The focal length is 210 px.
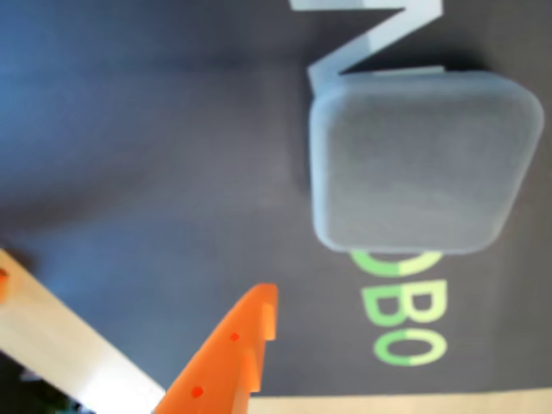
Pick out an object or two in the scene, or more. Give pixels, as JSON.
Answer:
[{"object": "usb block", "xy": [423, 159]}]

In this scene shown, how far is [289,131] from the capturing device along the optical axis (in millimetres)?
126
